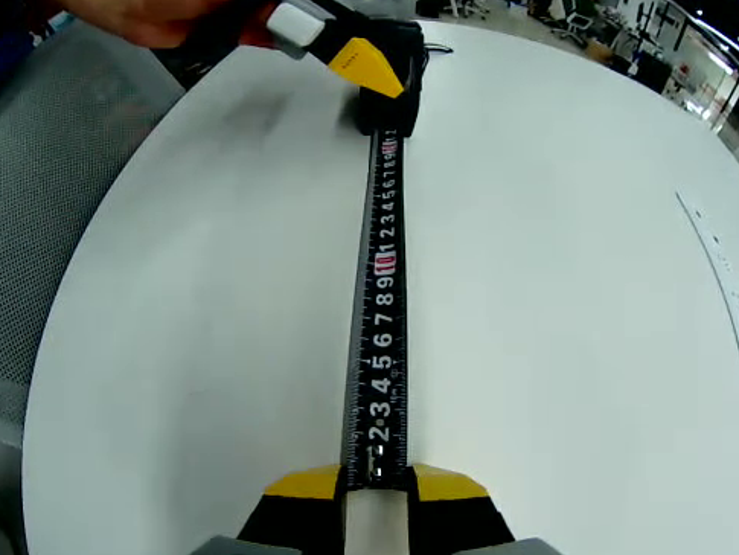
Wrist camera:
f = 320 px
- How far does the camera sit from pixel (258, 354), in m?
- 0.146 meters.
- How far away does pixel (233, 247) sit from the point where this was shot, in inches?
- 7.1 inches.
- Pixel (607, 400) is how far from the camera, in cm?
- 12.8 centimeters.
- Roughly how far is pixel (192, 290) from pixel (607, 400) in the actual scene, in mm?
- 237 millimeters.
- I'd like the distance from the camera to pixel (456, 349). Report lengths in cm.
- 14.6 centimeters.
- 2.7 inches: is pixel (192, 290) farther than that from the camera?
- Yes.
